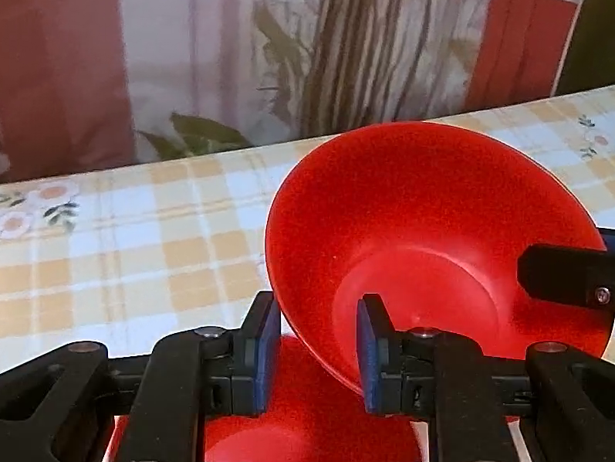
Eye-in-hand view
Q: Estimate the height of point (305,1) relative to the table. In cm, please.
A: 8.2 centimeters
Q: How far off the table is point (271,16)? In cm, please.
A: 7.1 centimeters
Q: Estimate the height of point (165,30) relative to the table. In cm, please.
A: 6.4 centimeters
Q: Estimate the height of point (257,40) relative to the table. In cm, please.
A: 4.9 centimeters
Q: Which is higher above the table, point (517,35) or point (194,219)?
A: Point (517,35)
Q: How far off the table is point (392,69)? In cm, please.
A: 1.6 centimeters
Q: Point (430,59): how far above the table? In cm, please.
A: 2.7 centimeters
